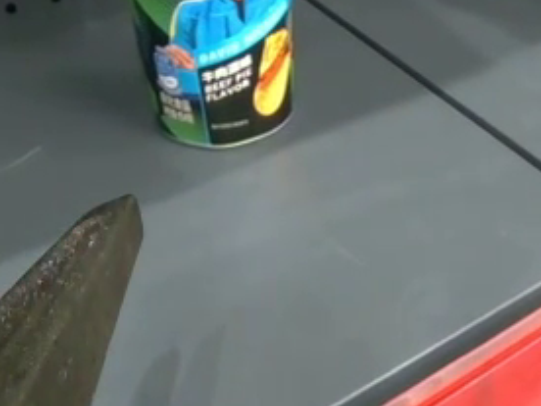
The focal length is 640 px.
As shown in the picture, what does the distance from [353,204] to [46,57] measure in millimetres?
190

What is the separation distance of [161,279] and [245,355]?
46 millimetres

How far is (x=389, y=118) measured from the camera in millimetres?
292

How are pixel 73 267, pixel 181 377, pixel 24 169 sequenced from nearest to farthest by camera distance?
1. pixel 73 267
2. pixel 181 377
3. pixel 24 169

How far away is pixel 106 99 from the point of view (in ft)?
1.042

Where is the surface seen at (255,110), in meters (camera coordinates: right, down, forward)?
(-0.005, -0.038, 0.277)

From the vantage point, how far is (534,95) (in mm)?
299

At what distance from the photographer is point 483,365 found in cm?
19.8

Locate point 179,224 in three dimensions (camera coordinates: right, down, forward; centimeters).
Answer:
(-3.4, 0.9, 25.3)

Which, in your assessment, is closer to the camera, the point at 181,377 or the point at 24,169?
the point at 181,377

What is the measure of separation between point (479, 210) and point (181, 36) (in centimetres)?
13.3

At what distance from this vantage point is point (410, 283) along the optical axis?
22.2 centimetres

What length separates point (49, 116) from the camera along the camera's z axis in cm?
31.1

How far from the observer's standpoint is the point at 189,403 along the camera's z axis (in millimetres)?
195

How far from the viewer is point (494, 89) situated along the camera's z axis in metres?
0.303

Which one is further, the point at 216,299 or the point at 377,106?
the point at 377,106

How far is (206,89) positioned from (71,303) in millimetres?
178

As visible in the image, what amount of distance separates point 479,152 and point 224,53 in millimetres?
114

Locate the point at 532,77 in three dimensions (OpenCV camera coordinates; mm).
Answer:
(129, -62, 309)

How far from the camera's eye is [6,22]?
363 millimetres

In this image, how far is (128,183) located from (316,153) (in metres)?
0.079

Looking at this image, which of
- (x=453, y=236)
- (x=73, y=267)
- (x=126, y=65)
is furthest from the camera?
(x=126, y=65)

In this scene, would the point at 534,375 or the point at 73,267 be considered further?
the point at 534,375
